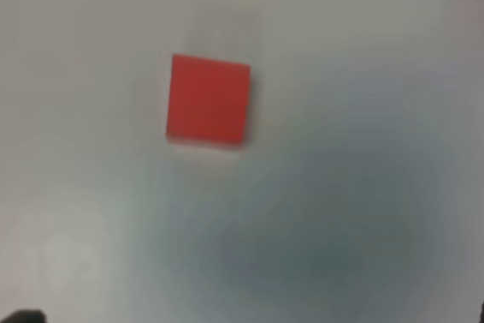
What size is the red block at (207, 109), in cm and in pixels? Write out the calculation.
Real size: about 4.1 cm
Endpoints: (204, 140), (212, 60)
Apparent size = sqrt((212 - 204)^2 + (140 - 60)^2) = 80 px
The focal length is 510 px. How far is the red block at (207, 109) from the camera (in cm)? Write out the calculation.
Distance = focal length * real size / apparent size = 510 * 4.1 / 80 = 26.1 cm
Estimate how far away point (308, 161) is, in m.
0.312
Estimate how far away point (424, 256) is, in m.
0.319
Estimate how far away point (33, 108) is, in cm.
29.5
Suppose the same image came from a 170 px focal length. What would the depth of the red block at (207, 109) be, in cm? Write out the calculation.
Distance = focal length * real size / apparent size = 170 * 4.1 / 80 = 8.7 cm
